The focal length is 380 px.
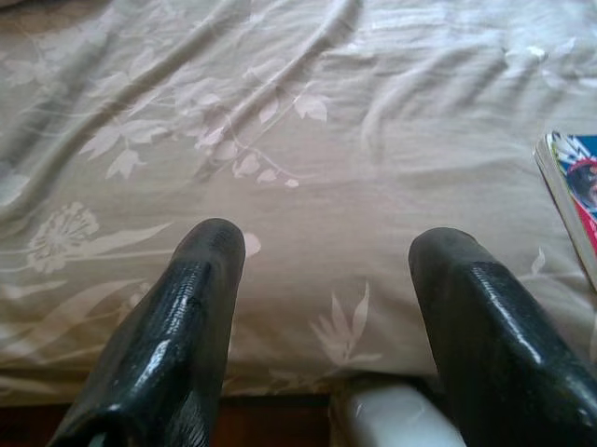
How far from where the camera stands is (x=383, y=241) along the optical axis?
291 millimetres

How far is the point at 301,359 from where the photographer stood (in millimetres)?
284

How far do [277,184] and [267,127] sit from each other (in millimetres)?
64

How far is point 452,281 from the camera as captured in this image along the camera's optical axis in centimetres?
7.7

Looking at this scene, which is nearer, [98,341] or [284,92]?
[98,341]

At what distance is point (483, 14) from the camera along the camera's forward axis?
1.376 ft

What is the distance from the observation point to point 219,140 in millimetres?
338

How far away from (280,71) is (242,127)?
0.260ft

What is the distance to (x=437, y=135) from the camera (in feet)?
1.110

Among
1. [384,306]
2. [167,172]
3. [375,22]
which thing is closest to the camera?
[384,306]

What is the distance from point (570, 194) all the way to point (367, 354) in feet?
0.677

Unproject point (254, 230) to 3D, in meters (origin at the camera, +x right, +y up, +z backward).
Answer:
(-0.035, -0.006, -0.297)

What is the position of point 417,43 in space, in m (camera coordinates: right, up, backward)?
(0.126, 0.191, -0.395)

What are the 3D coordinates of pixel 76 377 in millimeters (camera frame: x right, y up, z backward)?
(-175, -122, -296)

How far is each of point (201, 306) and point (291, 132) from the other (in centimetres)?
29.4

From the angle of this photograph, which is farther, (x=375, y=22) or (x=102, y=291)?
(x=375, y=22)

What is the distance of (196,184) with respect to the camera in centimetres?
31.7

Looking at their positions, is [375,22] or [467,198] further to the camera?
[375,22]

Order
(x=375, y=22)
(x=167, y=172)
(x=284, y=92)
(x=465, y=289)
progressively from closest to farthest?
1. (x=465, y=289)
2. (x=167, y=172)
3. (x=284, y=92)
4. (x=375, y=22)

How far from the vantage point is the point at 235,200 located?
31.0 centimetres

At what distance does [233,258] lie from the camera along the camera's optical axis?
9.1 centimetres

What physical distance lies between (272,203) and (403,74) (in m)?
0.195

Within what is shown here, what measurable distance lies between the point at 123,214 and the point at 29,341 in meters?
0.114
